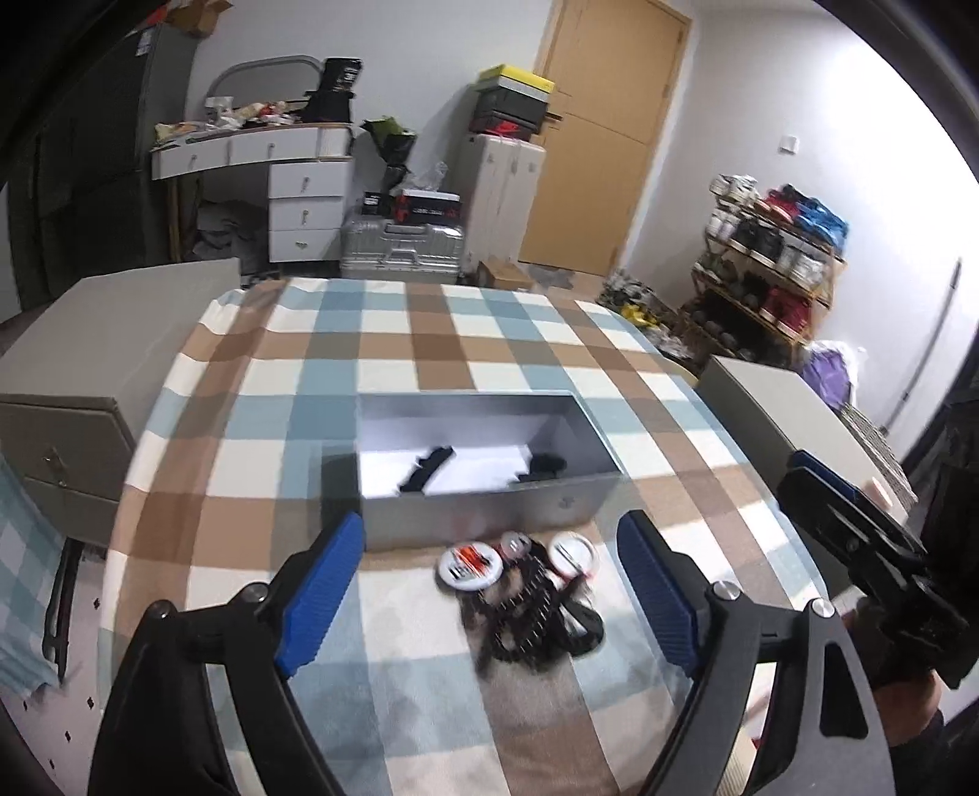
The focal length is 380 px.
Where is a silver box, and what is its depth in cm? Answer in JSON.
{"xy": [487, 429], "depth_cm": 32.1}
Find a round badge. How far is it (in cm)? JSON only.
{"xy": [470, 567], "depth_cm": 23.6}
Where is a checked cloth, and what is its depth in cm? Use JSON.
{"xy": [226, 487], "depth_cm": 23.9}
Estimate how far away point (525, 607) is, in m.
0.198
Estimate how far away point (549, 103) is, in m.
1.511
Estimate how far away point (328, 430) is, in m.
0.313
